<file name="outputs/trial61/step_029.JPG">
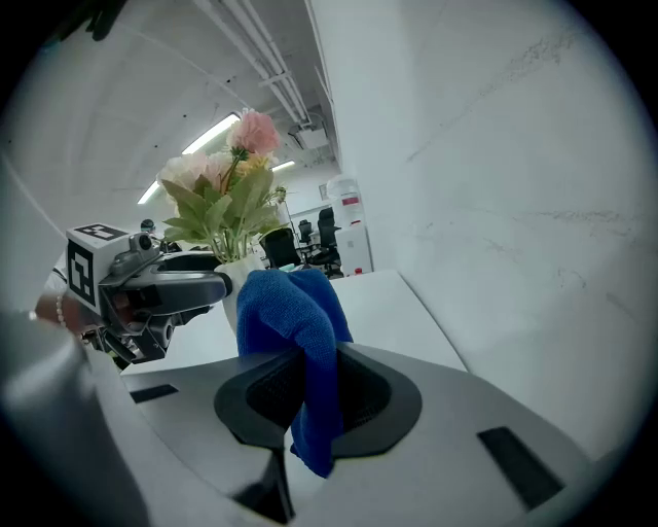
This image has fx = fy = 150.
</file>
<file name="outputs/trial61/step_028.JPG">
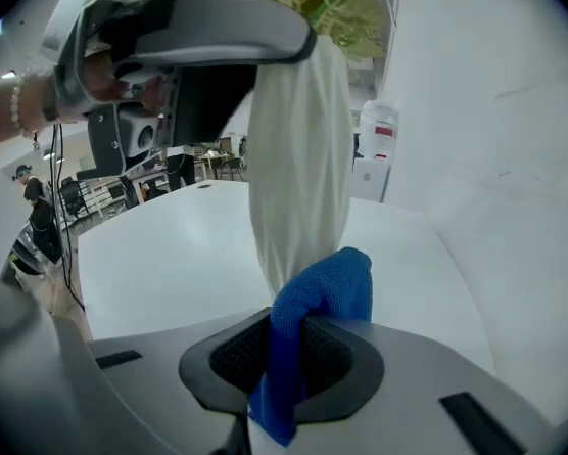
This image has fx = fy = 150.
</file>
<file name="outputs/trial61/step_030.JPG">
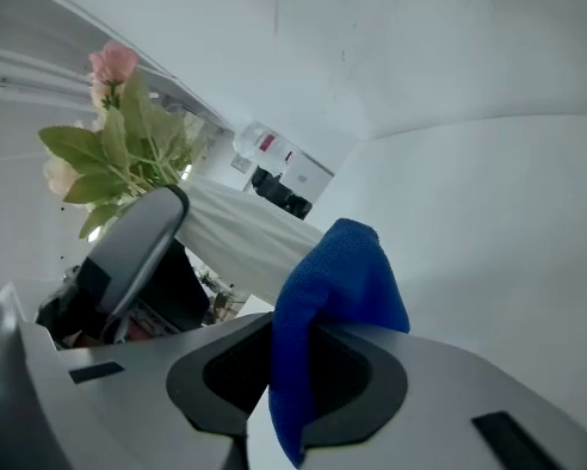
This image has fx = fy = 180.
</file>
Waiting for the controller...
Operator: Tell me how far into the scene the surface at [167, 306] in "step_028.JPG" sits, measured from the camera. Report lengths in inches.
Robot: about 6.6 inches
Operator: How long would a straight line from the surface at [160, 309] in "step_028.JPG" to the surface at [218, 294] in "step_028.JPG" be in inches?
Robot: about 3.3 inches
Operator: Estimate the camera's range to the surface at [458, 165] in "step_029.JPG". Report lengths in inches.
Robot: about 5.5 inches
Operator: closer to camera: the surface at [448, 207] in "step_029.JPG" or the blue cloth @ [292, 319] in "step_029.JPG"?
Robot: the blue cloth @ [292, 319] in "step_029.JPG"
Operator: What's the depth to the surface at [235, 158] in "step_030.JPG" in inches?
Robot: about 182.3 inches
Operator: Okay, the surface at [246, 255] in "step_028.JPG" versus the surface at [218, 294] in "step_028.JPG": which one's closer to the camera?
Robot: the surface at [218, 294] in "step_028.JPG"
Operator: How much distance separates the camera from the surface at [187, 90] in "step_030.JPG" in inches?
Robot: about 54.4 inches
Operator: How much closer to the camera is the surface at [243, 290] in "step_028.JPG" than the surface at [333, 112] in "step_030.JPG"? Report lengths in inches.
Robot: 8.9 inches
